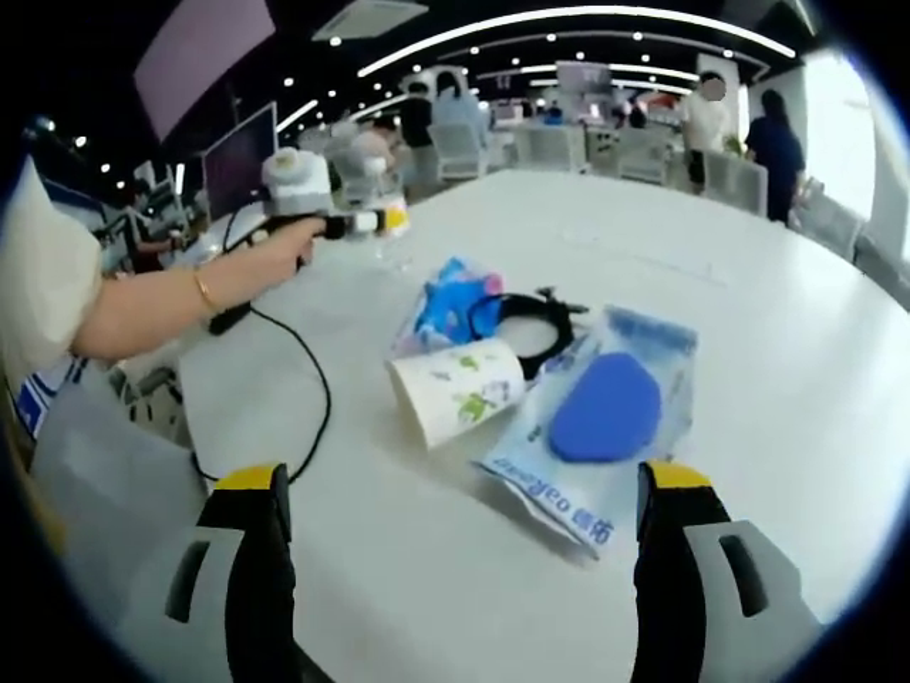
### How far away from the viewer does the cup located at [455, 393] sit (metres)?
~0.183 m

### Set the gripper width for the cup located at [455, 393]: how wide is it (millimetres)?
~56 mm

